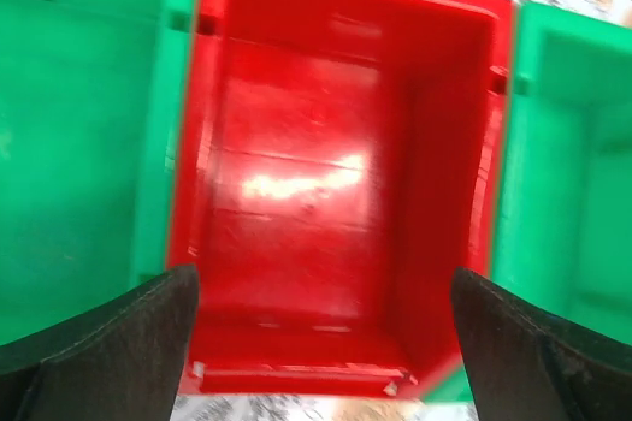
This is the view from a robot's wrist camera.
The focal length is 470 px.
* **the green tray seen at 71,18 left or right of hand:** Left
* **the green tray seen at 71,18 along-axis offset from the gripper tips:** 13.2cm
